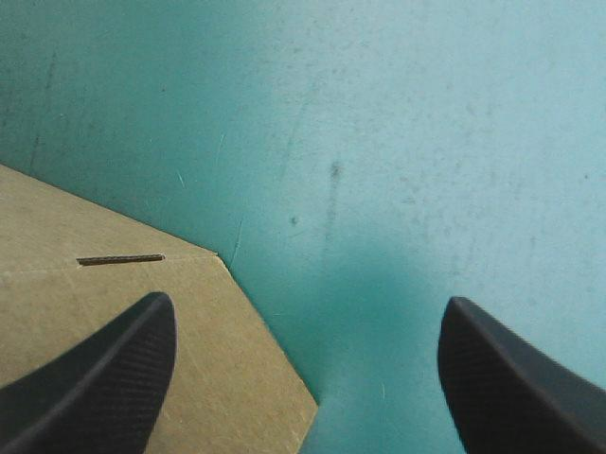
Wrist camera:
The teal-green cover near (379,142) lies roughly 16.8 centimeters from the fingertips.
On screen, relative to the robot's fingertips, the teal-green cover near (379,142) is higher.
